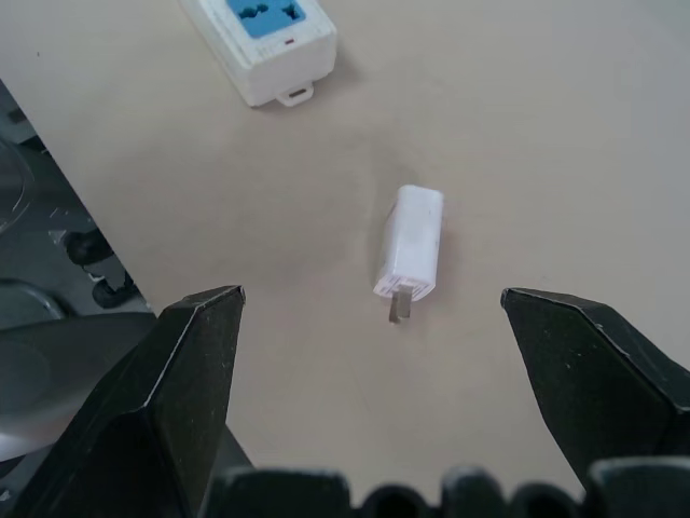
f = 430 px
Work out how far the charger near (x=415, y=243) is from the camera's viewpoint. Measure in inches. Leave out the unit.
7.4
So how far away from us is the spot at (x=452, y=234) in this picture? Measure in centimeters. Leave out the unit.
23.1
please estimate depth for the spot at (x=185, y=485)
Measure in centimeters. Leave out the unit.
6.5
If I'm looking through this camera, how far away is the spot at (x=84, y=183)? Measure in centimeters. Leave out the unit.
21.5
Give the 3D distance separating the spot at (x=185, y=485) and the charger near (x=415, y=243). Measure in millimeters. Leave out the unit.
143
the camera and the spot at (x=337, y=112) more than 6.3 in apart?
yes
